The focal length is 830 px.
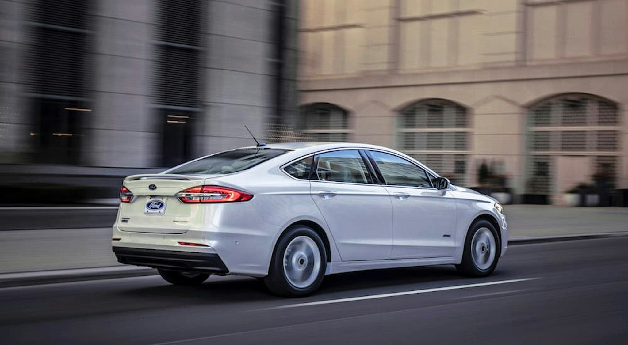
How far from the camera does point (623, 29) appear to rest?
34344 mm

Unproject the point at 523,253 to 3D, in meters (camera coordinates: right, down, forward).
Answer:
(3.37, 1.30, 13.29)

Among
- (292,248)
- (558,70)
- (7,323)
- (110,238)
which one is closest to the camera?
(7,323)

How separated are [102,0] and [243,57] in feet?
13.7

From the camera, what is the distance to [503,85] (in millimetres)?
37188

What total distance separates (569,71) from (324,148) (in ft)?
96.4

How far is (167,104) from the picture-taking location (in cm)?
2023

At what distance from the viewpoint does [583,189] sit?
111ft

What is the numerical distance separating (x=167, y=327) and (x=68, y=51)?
13329mm

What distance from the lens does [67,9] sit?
1817 centimetres

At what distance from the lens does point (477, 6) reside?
38344mm

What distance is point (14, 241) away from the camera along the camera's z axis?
39.1 ft

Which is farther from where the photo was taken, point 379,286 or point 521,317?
point 379,286

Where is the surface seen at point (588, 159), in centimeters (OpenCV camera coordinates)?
(1173, -57, 3528)

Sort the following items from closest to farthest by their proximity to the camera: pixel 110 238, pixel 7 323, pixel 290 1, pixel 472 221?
1. pixel 7 323
2. pixel 472 221
3. pixel 110 238
4. pixel 290 1

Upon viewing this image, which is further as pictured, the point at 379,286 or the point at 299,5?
the point at 299,5

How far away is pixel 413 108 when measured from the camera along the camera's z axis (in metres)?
40.8

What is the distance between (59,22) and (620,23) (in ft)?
81.3

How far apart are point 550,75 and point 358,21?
10926mm

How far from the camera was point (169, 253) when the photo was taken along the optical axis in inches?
286

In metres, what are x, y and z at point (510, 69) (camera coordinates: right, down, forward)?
(8.78, -4.62, 36.97)

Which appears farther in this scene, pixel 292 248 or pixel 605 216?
pixel 605 216

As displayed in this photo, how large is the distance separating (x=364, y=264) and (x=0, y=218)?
298 inches
